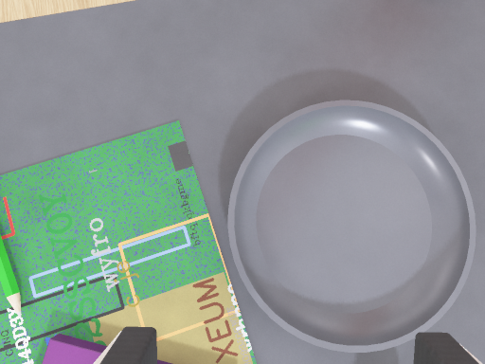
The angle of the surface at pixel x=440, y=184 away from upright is 49 deg.
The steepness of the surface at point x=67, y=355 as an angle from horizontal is 0 deg.
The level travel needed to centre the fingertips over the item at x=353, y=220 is 8.4 centimetres.
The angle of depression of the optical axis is 82 deg.
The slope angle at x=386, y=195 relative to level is 0 deg.
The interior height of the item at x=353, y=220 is 1.9 centimetres.
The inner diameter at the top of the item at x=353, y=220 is 17.2 centimetres.
